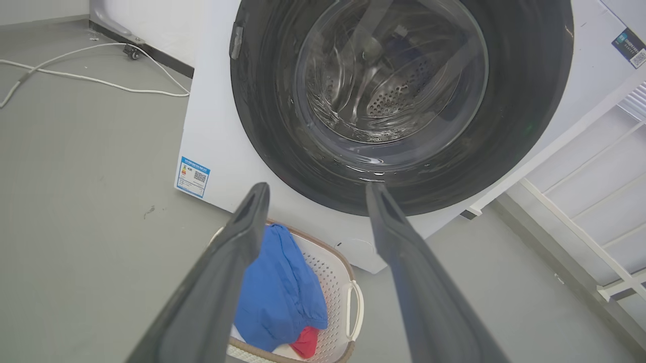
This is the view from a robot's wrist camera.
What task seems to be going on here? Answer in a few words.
Loading or unloading laundry
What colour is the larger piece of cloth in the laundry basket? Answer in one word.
Blue
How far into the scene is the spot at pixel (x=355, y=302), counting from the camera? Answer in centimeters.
approximately 55.3 centimetres
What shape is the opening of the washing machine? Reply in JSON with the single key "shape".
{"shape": "round"}
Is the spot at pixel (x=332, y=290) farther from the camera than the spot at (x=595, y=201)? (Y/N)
N
